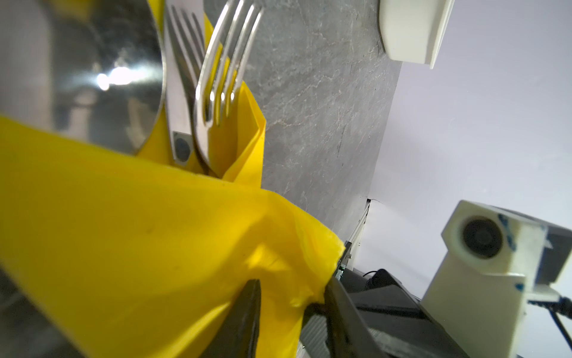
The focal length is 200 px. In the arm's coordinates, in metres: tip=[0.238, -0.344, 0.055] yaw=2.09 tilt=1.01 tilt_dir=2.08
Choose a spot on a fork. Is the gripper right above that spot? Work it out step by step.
Fork: pixel (211, 96)
Going straight down, the gripper lands at: (283, 289)
Offset right in the picture: about 0.003 m
Offset up in the picture: about 0.079 m
Picture right, in the arm's axes = (cos(yaw), sin(yaw)) = (cos(2.09), sin(2.09)) = (-0.496, 0.868)
Picture up, in the arm's axes = (-sin(yaw), cos(yaw)) = (-0.868, -0.496)
Move = offset right * picture right + offset up * picture up = 0.003 * (-0.496, 0.868) + 0.079 * (-0.868, -0.496) = (-0.070, -0.037) m
Target = tip + move = (0.238, -0.344) + (-0.070, -0.037) = (0.168, -0.381) m
Distance to move = sqrt((-0.070)^2 + (-0.037)^2) = 0.079 m
Lined up (within 0.02 m)? 0.079 >= 0.02, so no
